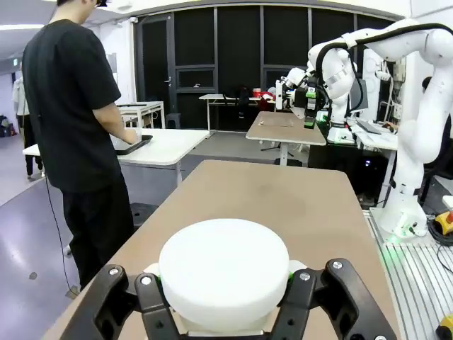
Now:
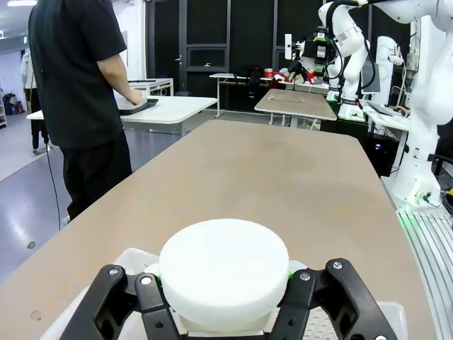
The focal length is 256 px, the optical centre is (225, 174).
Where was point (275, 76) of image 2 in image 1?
[264, 96]
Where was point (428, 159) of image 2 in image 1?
[414, 194]
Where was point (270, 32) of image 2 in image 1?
[257, 52]
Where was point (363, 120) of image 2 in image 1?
[352, 142]
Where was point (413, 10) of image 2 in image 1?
[402, 49]
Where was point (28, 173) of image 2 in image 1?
[24, 201]
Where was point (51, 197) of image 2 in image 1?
[48, 226]
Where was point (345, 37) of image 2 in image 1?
[334, 80]
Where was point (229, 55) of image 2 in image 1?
[218, 76]
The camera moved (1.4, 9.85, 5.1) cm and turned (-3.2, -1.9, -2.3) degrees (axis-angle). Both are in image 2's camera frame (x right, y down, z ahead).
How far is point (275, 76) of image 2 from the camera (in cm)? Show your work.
Same point in image 1: (264, 96)
Lens distortion: too large to triangulate
Depth by eye ≈ 353.5 cm
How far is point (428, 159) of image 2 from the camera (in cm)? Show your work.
Same point in image 1: (414, 194)
Lens distortion: too large to triangulate
Depth by eye ≈ 63.0 cm
